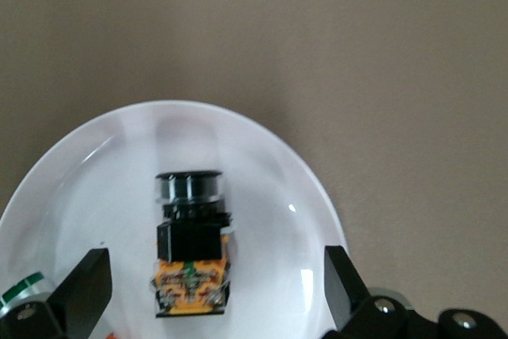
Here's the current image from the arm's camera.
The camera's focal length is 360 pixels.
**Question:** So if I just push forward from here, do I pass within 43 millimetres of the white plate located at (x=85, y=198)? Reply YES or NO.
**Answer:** NO

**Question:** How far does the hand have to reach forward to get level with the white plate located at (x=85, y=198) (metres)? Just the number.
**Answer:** 0.041

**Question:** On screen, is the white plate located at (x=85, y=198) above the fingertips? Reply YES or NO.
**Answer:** YES

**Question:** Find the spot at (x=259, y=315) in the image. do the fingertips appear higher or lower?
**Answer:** higher

